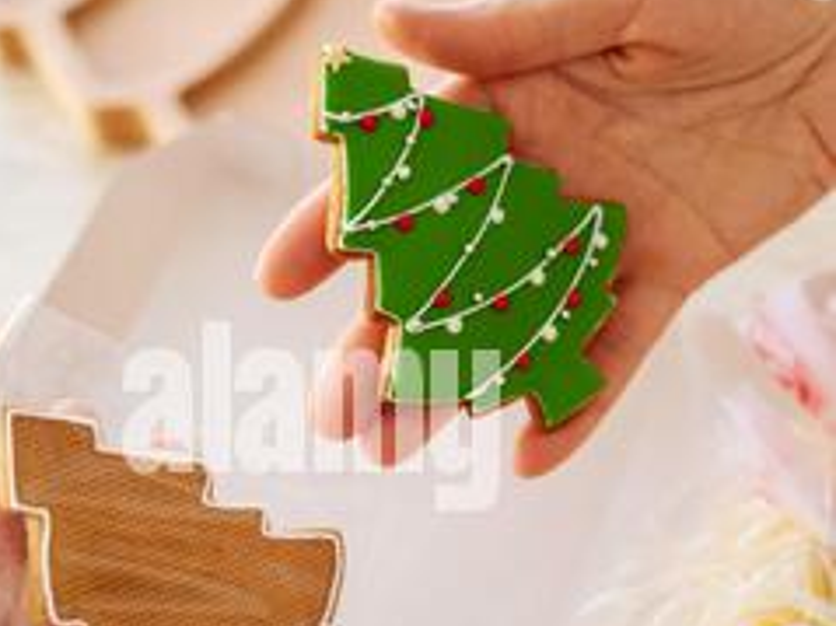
Input: Longest side of the gingerbread cookie located at x=466, y=246 — how long, in inches? No need to be exact.
Output: 4 inches.
Input: Depth reading at the gingerbread cookie located at x=466, y=246, in inches? No need to be exact.
Output: 32 inches.
